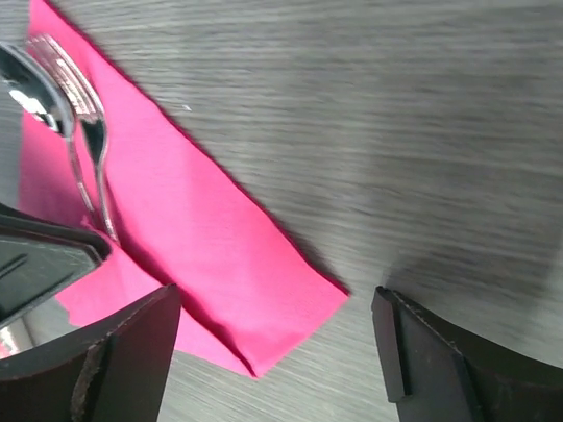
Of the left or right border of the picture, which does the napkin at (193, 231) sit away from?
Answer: right
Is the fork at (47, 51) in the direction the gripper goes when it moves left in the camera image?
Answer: yes
